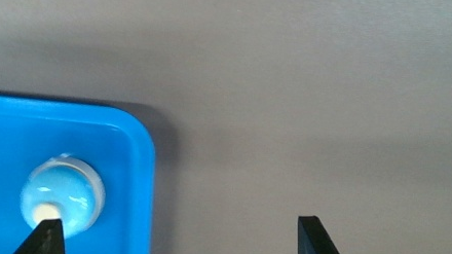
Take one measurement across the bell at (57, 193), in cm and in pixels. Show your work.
True size ~ 6.3 cm
Opposite edges: (28, 179), (99, 214)
Size in pixels = sqrt((99 - 28)**2 + (214 - 179)**2) = 79 px
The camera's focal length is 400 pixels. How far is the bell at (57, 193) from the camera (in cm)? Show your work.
Distance from the camera = focal length * true size / size in pixels = 400 * 6.3 / 79 = 31.9 cm
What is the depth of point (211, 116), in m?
0.324
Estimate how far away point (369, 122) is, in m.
0.315
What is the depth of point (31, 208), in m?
0.306
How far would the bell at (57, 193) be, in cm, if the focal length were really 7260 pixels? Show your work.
Distance from the camera = focal length * true size / size in pixels = 7260 * 6.3 / 79 = 579.0 cm
